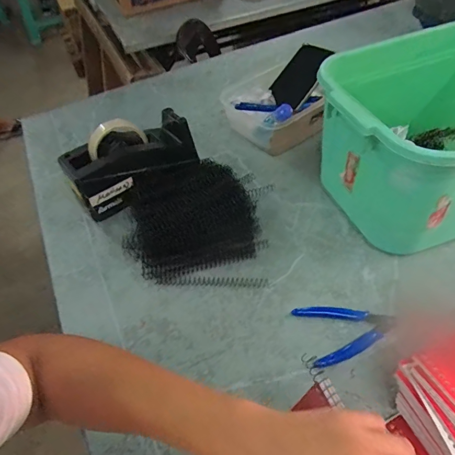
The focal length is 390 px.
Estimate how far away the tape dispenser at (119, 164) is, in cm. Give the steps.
Edge pixels: (73, 190), (185, 119)
Actual size parallel to the image plane ≈ 21.7 cm
Size in pixels = √((185 - 73)² + (190 - 119)²) = 133 px
Depth = focal length × actual size / size in pixels = 390 × 21.7 / 133 = 63.6 cm
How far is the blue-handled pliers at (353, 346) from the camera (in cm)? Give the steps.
Edge pixels: (295, 317), (392, 317)
Actual size parallel to the image plane ≈ 11.4 cm
Size in pixels = 392 - 295 = 97 px
Depth = focal length × actual size / size in pixels = 390 × 11.4 / 97 = 45.8 cm
